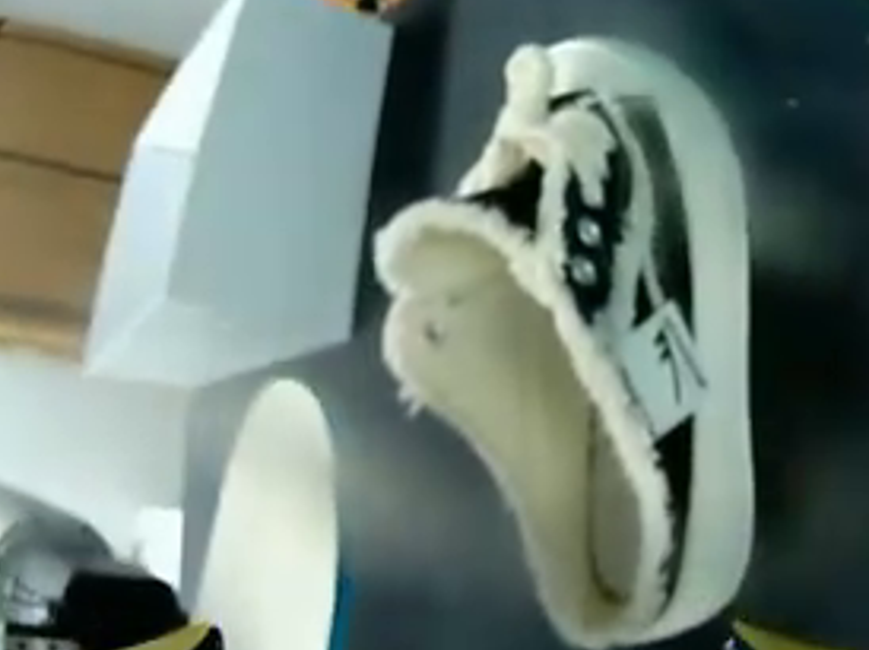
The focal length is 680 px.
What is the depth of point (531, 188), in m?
0.234
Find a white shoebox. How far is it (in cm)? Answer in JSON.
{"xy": [233, 261], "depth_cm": 42.4}
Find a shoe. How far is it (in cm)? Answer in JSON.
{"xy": [572, 299], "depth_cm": 18.5}
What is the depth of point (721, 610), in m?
0.234
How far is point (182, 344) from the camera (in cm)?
52.5
